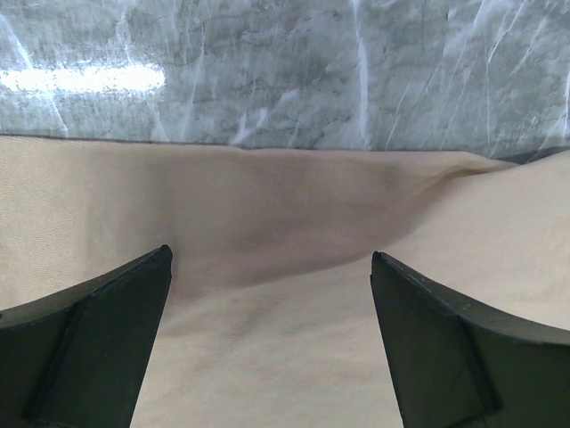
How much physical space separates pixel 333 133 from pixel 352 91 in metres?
0.02

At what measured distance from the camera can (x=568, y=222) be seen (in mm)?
204

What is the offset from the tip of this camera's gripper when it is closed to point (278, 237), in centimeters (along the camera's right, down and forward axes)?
(0.3, -0.7, 1.8)

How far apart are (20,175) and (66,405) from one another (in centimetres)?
9.6

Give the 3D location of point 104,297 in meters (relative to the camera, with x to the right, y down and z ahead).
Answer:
(-0.049, 0.022, 0.095)

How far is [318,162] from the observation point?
6.23 inches

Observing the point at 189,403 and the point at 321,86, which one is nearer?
the point at 321,86

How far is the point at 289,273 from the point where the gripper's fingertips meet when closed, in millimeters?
30

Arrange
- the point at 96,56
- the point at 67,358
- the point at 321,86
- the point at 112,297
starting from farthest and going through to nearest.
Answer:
the point at 321,86, the point at 96,56, the point at 112,297, the point at 67,358

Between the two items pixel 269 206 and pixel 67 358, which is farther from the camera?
pixel 269 206

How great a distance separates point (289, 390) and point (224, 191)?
0.13 meters

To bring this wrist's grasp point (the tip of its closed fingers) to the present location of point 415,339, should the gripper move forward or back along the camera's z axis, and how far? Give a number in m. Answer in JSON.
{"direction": "back", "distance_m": 0.051}

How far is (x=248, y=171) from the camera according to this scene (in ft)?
0.50

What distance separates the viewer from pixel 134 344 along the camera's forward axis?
0.375 ft

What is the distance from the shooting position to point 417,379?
3.83 inches

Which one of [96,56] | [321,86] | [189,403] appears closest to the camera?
[96,56]

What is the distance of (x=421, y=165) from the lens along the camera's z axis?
170 mm

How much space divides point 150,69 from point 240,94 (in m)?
0.04

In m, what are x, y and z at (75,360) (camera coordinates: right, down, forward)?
(-0.050, 0.034, 0.082)

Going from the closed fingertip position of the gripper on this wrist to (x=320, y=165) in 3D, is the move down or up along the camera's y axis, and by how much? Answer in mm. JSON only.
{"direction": "up", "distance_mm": 41}

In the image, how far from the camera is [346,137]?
0.515 ft

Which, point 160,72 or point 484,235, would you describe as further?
point 484,235

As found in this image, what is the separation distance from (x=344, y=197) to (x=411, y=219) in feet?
0.13

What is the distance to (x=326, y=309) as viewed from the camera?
0.620 ft

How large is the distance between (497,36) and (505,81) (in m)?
0.02

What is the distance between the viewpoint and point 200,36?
0.428 ft

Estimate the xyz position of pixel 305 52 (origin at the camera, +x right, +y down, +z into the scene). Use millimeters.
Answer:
(9, -66, 140)
